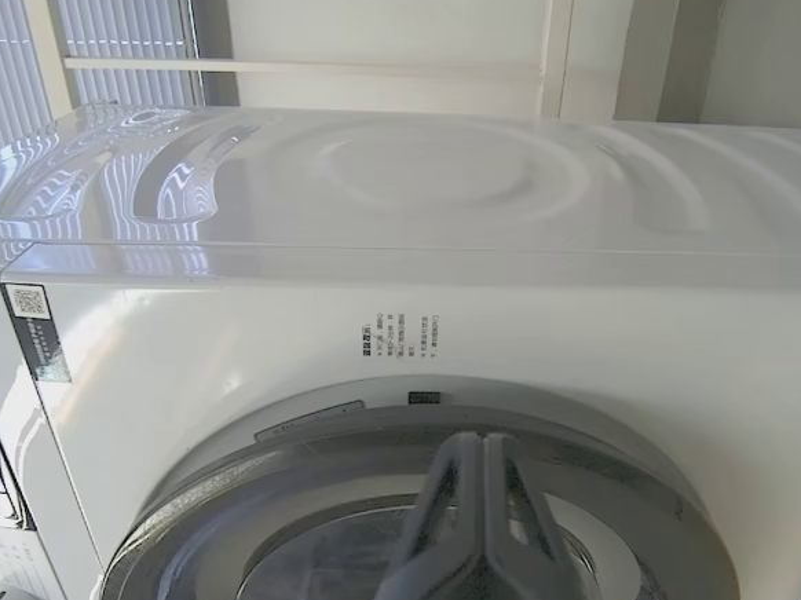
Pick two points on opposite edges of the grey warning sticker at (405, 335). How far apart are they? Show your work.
Actual span ≈ 4.4 cm
Endpoints: (361, 335), (439, 335)
Span in the image = 439 − 361 = 78 px
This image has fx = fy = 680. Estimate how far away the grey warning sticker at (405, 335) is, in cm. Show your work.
Depth = focal length × actual span / span in the image = 680 × 4.4 / 78 = 38.4 cm
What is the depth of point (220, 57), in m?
1.031
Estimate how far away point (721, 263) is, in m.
0.418
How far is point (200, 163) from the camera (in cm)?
53.6
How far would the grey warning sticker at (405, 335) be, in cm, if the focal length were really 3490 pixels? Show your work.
Depth = focal length × actual span / span in the image = 3490 × 4.4 / 78 = 196.9 cm
